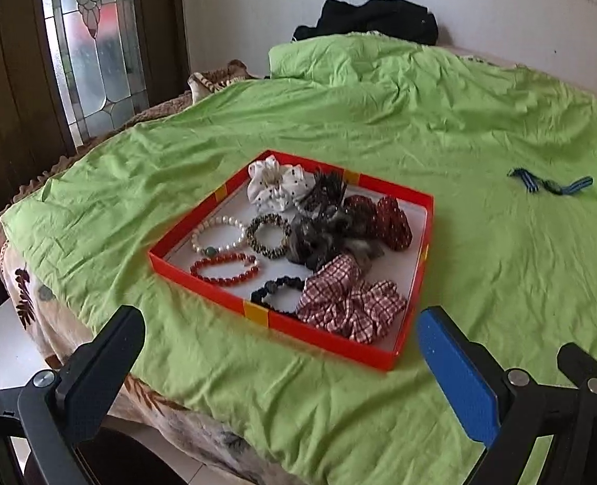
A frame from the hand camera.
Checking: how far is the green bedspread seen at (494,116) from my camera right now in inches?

About 22.9 in from the camera.

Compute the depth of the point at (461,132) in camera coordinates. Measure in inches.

The point at (461,132) sits about 24.6 in away.

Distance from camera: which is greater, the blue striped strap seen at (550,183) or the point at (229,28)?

I think the point at (229,28).

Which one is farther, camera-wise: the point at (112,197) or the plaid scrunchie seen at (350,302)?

the point at (112,197)

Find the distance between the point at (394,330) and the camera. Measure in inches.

The depth is 11.0 in.

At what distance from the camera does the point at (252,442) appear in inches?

Roughly 8.8 in from the viewpoint.

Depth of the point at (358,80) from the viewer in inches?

27.8 in from the camera.

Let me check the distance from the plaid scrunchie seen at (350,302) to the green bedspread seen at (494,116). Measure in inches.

They're about 23.5 in apart.

